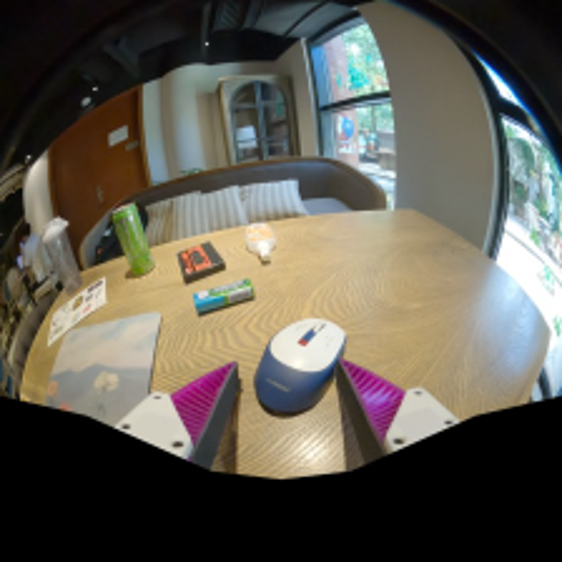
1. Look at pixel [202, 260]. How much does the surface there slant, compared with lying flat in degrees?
approximately 2 deg
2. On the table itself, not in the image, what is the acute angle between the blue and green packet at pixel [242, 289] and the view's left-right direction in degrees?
approximately 22 deg
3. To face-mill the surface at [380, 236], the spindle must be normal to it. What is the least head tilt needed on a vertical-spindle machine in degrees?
approximately 0 deg
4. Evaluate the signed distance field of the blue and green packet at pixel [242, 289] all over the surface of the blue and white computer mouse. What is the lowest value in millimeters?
approximately 103 millimetres
